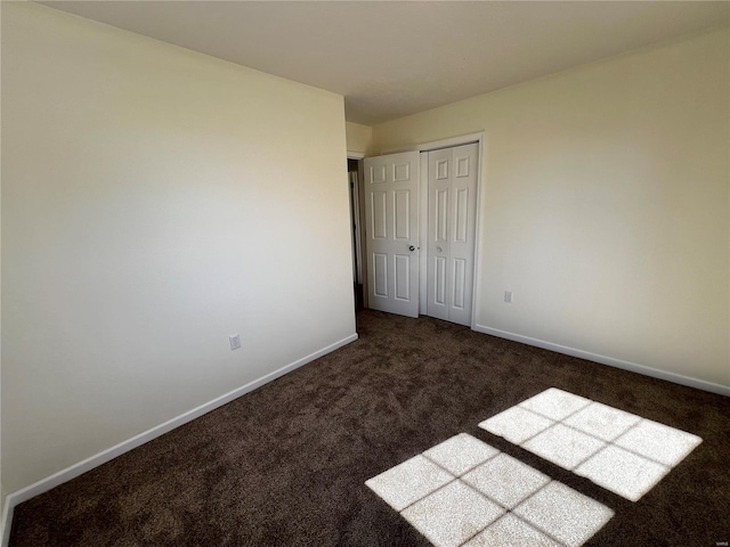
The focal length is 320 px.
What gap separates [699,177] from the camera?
207cm

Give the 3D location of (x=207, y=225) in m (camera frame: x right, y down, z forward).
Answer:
(-1.06, -0.33, 2.12)

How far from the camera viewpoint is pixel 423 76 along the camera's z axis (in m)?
2.48

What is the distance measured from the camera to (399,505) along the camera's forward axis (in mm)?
1478

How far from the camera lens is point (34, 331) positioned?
1.57 metres

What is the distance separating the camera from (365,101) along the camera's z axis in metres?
3.05

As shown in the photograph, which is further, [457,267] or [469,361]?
[457,267]

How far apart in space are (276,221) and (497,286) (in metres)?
2.24

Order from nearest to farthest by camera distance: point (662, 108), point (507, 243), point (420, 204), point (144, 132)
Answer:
point (144, 132) → point (662, 108) → point (507, 243) → point (420, 204)

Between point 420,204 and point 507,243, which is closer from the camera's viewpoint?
point 507,243

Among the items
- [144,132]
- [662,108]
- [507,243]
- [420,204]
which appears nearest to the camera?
[144,132]

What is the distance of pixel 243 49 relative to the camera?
196 centimetres

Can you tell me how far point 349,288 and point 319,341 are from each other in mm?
589

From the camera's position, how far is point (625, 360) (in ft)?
8.42

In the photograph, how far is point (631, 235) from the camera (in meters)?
2.38

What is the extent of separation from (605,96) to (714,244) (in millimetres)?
1268

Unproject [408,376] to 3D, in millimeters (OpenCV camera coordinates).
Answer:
(365, 859, 2625)

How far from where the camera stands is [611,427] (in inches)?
76.2

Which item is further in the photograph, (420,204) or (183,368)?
(420,204)

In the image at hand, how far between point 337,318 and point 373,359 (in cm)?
54

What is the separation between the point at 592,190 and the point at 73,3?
339 cm

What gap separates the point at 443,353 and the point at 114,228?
2.67m

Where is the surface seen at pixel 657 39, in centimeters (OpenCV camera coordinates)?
(188, -150, 203)
